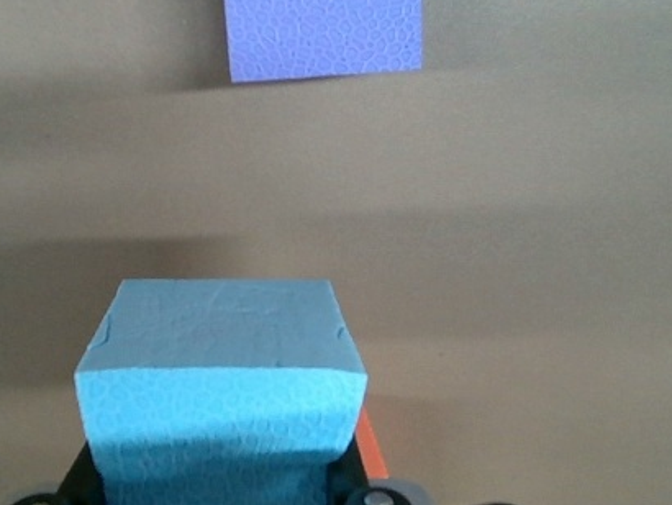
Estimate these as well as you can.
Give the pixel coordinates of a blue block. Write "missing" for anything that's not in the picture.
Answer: (217, 389)
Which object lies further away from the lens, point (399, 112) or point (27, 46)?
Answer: point (399, 112)
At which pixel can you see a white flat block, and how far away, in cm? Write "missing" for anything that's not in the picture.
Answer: missing
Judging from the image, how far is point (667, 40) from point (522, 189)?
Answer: 8 cm
